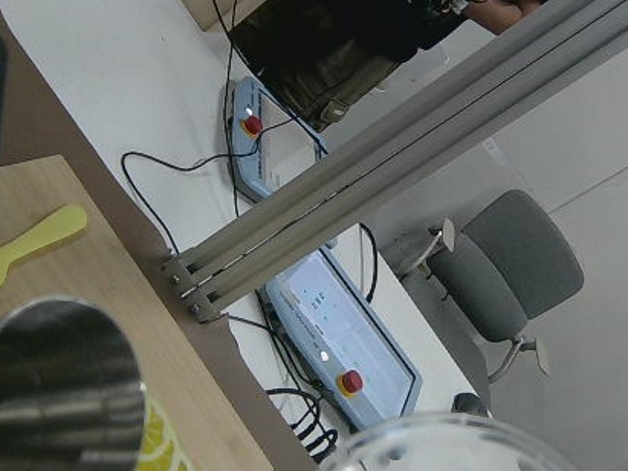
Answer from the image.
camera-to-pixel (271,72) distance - 5.4 feet
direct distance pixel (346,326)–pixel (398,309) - 0.9 feet
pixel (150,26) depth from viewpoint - 3.7 feet
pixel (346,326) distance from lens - 3.5 feet
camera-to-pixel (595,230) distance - 7.9 feet
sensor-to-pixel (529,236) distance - 7.6 feet
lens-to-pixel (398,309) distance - 4.2 feet
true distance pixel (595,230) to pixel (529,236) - 0.9 feet
